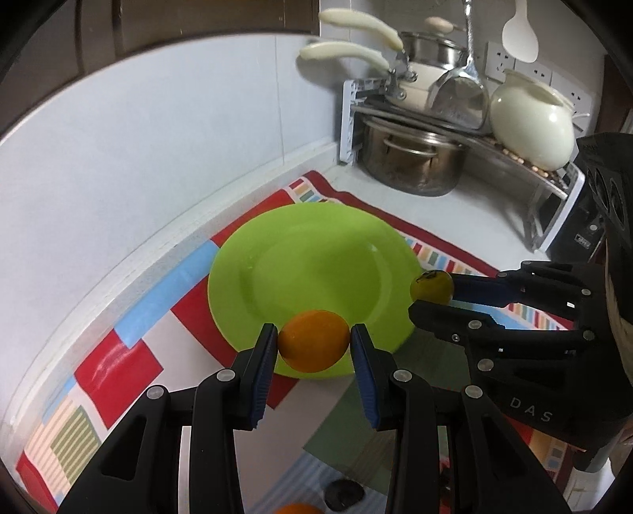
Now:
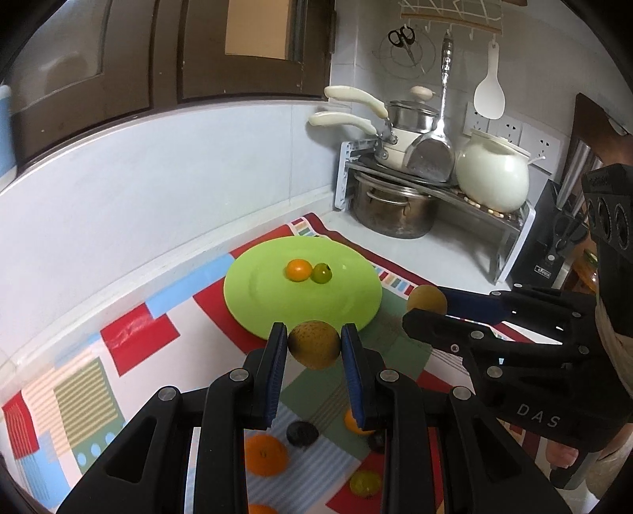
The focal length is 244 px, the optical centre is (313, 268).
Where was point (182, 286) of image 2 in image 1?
[155, 297]
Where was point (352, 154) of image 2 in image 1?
[358, 96]
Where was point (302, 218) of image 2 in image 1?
[301, 179]
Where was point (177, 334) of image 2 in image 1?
[160, 368]
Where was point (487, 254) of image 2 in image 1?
[518, 214]
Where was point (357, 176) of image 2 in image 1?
[368, 121]
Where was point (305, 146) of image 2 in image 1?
[296, 89]
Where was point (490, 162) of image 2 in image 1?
[533, 111]
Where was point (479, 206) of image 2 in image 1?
[522, 161]
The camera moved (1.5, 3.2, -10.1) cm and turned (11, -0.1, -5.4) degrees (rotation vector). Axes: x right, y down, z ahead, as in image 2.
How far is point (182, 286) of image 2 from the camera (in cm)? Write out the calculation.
In image 1: (155, 297)
Lens distortion: too large to triangulate
Depth by eye ≈ 31.6 cm
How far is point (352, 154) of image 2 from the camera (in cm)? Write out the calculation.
In image 1: (358, 96)
Lens distortion: too large to triangulate
Depth by eye ≈ 47.5 cm
